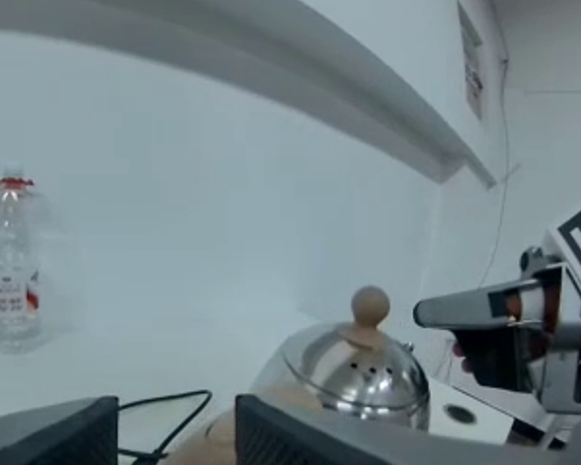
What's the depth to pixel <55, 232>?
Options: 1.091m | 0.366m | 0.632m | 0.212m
0.366m
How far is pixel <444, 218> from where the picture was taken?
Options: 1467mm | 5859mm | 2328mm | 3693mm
1467mm
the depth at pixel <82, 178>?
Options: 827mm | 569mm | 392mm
392mm
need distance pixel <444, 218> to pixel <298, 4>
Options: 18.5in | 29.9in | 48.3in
48.3in
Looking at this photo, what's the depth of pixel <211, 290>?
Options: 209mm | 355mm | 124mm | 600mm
600mm
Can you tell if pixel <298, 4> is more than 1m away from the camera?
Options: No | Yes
No
